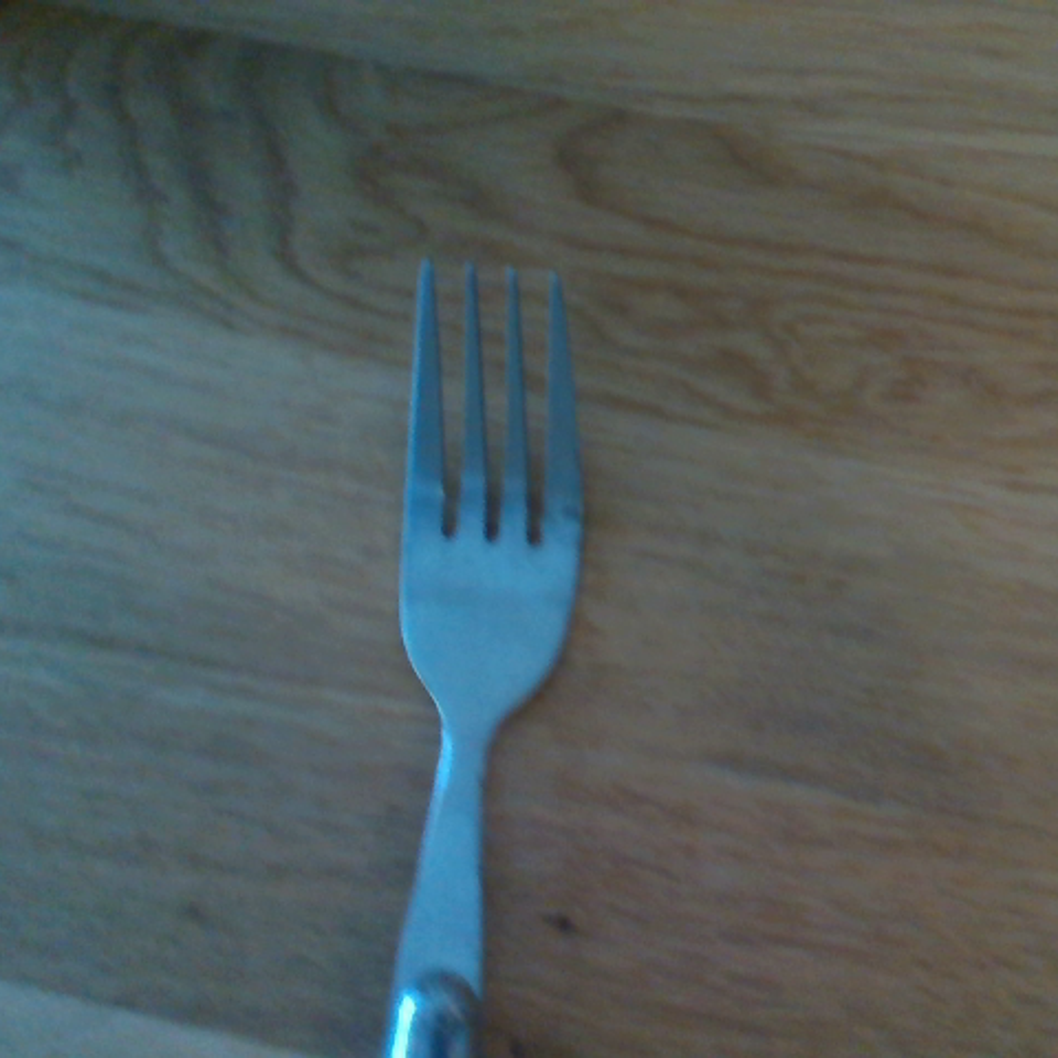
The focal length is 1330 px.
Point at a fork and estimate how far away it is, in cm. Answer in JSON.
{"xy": [479, 638], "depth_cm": 20.3}
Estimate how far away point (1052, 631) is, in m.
0.203
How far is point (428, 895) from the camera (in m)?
0.193
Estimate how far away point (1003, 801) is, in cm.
19.8
